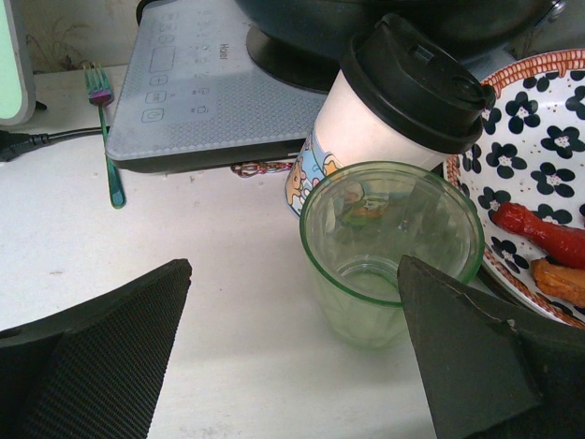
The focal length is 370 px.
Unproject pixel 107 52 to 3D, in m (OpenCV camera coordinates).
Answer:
(-0.240, -0.216, 0.476)

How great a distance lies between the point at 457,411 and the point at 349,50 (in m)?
0.165

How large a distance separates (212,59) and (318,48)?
13.0 centimetres

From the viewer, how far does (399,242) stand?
224 mm

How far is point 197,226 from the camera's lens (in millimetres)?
287

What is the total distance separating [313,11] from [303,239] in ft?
0.506

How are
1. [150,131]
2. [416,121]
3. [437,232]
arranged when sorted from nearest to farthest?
[416,121], [437,232], [150,131]

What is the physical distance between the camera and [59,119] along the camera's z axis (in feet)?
1.249

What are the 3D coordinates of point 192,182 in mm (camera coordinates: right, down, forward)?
(-86, -32, 318)

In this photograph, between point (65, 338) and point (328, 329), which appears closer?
point (65, 338)

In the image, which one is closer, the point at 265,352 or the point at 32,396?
the point at 32,396

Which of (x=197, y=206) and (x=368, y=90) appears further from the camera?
(x=197, y=206)

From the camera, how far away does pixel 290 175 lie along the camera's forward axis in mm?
258

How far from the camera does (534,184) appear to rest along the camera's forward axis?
9.74 inches

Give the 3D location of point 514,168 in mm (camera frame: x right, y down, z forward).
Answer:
(154, -35, 253)

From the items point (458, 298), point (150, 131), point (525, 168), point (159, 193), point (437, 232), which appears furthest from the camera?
point (159, 193)

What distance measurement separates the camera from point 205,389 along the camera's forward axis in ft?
0.699

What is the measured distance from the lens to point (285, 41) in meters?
0.281

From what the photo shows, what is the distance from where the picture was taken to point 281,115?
0.290 metres

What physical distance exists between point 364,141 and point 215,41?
251 millimetres

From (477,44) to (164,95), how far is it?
0.244 metres

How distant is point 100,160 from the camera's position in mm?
339

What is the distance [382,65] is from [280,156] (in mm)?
141
